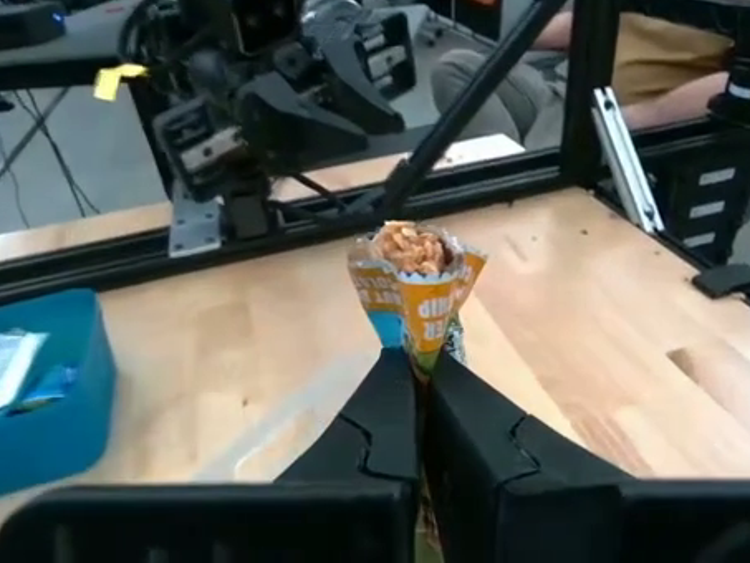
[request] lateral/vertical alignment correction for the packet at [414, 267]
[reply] 0.0 cm right, 2.3 cm up
